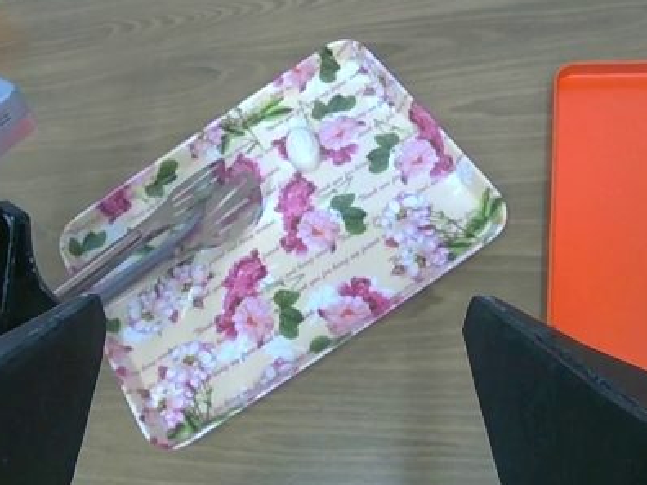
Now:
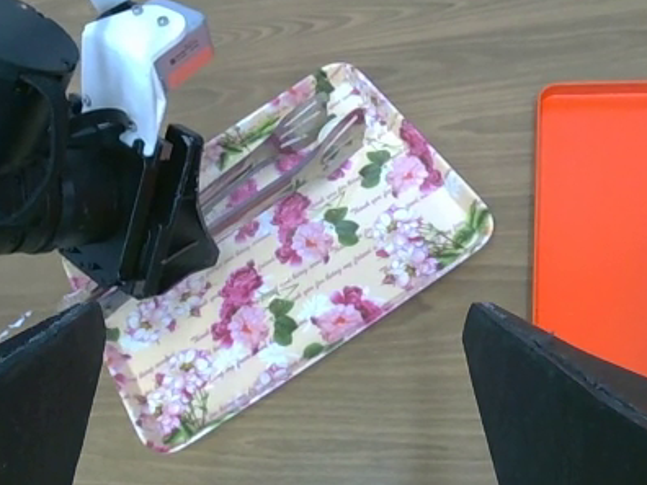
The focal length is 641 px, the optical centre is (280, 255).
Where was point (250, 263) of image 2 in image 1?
[254, 252]
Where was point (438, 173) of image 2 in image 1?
[449, 159]
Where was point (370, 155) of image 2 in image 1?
[377, 139]
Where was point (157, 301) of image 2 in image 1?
[159, 291]
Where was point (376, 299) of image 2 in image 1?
[385, 291]
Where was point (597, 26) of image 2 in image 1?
[617, 1]
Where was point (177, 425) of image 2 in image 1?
[181, 420]
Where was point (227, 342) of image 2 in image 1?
[232, 334]
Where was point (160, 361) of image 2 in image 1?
[163, 354]
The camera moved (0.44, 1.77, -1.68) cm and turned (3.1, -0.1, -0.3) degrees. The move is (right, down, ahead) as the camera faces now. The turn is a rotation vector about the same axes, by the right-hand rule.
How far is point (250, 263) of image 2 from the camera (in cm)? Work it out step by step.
Same point in image 1: (254, 252)
Lens distortion: small
With the camera's turn undone = (254, 252) rotated by (-3.1, 0.1, 0.3) degrees = (255, 287)
Parallax in y = 287 - 263 = 24 px
Pixels from centre = 287 - 255 = 32 px
Depth = (focal length * move down - pixels from centre * move ahead) / parallax = (641 * 1.77 - 32 * (-1.68)) / 24 = (1134.57 - (-53.76)) / 24 = 1188.33 / 24 = 49.5 cm
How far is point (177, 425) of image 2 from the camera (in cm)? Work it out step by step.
Same point in image 1: (181, 420)
Lens distortion: small
With the camera's turn undone = (181, 420) rotated by (-3.1, 0.1, 0.3) degrees = (180, 457)
Parallax in y = 457 - 425 = 32 px
Pixels from centre = 457 - 255 = 202 px
Depth = (focal length * move down - pixels from centre * move ahead) / parallax = (641 * 1.77 - 202 * (-1.68)) / 32 = (1134.57 - (-339.36)) / 32 = 1473.93 / 32 = 46.1 cm
